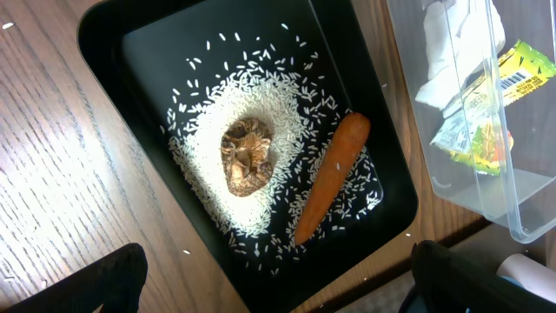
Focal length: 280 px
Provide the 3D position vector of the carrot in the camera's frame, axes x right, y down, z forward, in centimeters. [6.6, -2.5, 25.1]
